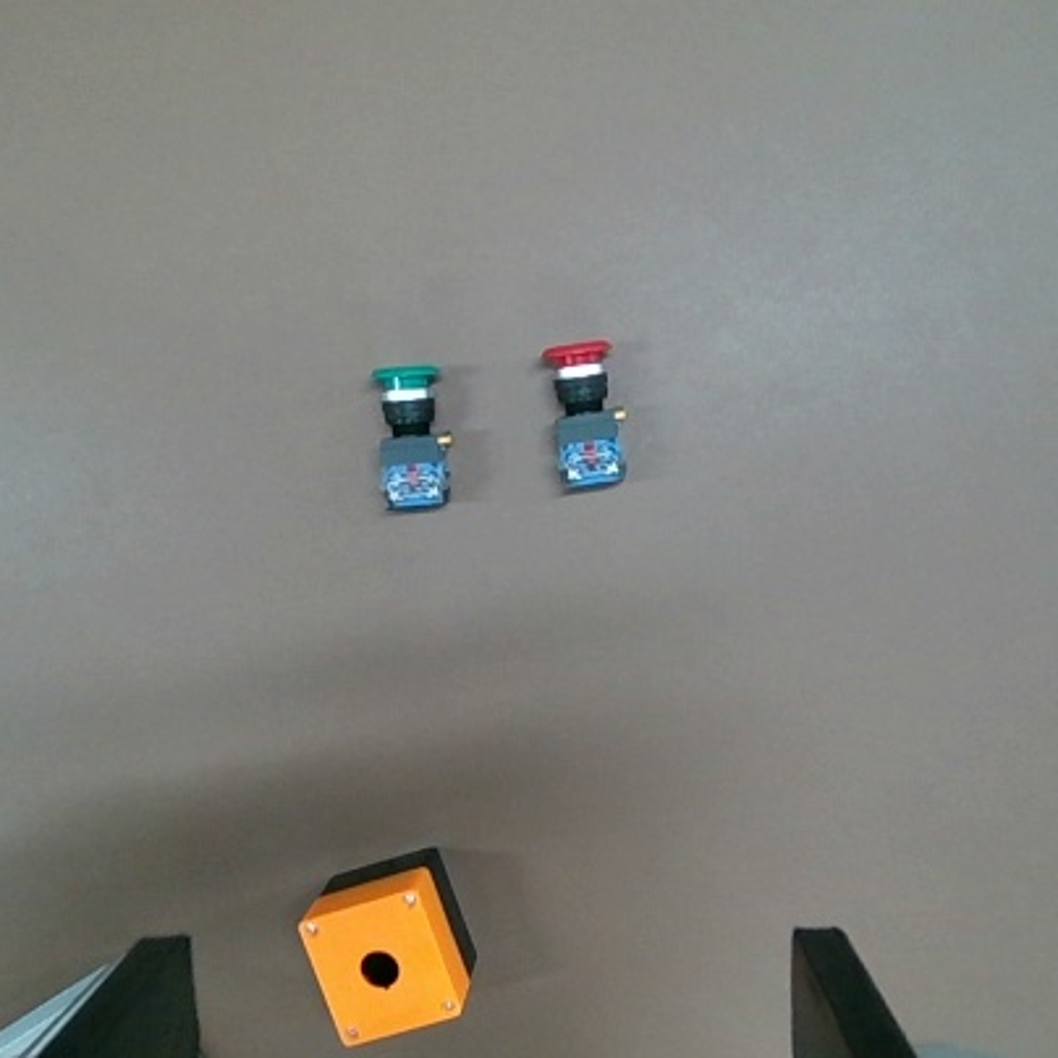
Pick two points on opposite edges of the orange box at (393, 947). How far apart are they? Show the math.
True size ≈ 8.5 cm
Edge pixels: (315, 973), (461, 925)
Size in the image = sqrt((461 - 315)^2 + (973 - 925)^2) = 154 px
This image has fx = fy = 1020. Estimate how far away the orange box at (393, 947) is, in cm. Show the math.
Distance from the camera = focal length * true size / size in the image = 1020 * 8.5 / 154 = 56.3 cm
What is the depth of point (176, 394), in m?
0.590
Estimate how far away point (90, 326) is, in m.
0.588
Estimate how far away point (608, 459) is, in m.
0.553
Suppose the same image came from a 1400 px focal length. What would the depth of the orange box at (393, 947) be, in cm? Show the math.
Distance from the camera = focal length * true size / size in the image = 1400 * 8.5 / 154 = 77.3 cm
